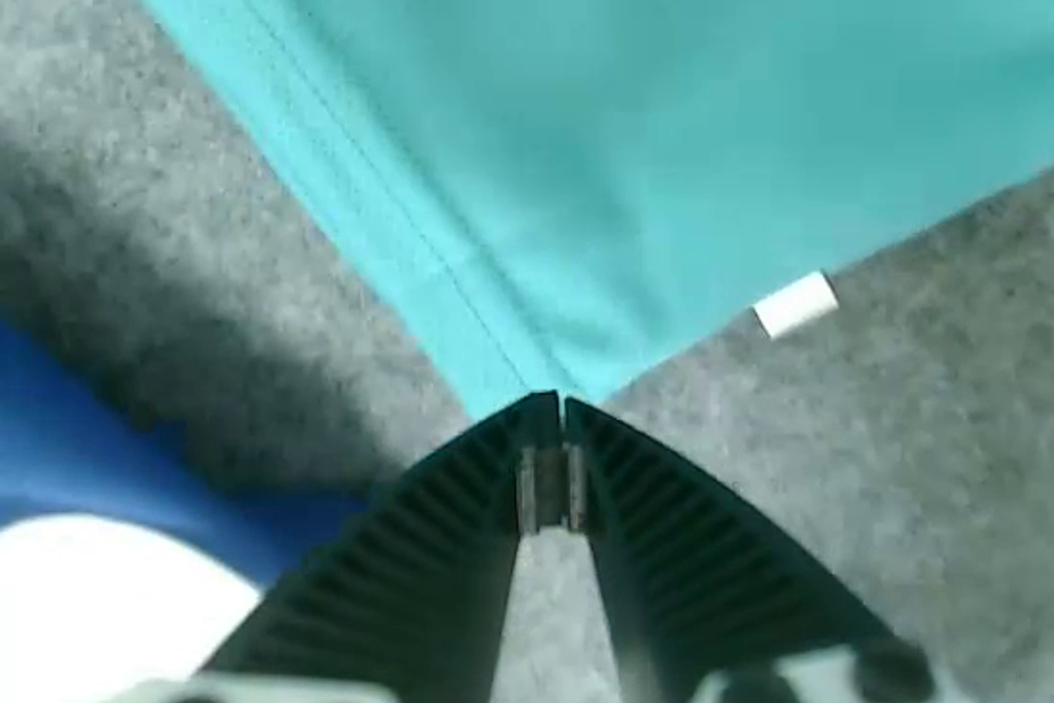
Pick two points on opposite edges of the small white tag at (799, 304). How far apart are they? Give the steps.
Real size ≈ 1.6 cm
Edge pixels: (759, 324), (834, 287)
Size in pixels = √((834 - 759)² + (324 - 287)²) = 84 px
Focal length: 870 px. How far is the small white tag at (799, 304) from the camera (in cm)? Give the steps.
Distance = focal length × real size / size in pixels = 870 × 1.6 / 84 = 16.6 cm
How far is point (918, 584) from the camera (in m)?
0.204
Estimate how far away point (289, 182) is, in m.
0.152
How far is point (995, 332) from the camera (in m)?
0.174
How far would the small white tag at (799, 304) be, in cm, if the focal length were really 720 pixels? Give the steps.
Distance = focal length × real size / size in pixels = 720 × 1.6 / 84 = 13.7 cm
